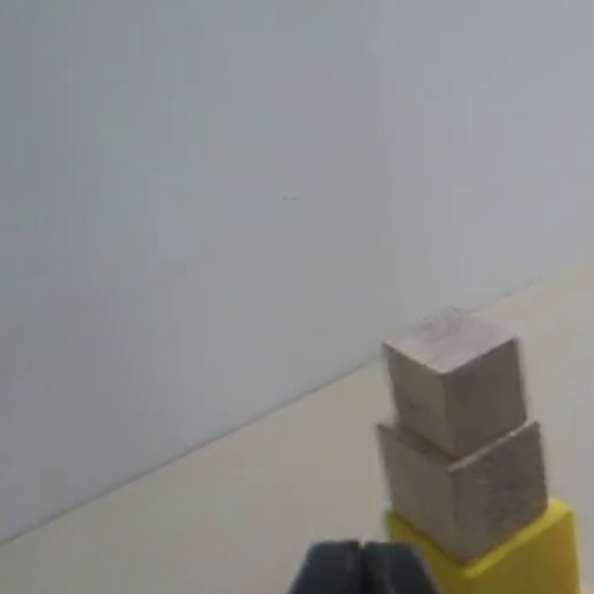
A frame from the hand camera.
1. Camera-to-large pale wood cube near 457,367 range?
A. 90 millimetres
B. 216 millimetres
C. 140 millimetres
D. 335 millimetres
D. 335 millimetres
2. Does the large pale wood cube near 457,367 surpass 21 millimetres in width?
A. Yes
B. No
A. Yes
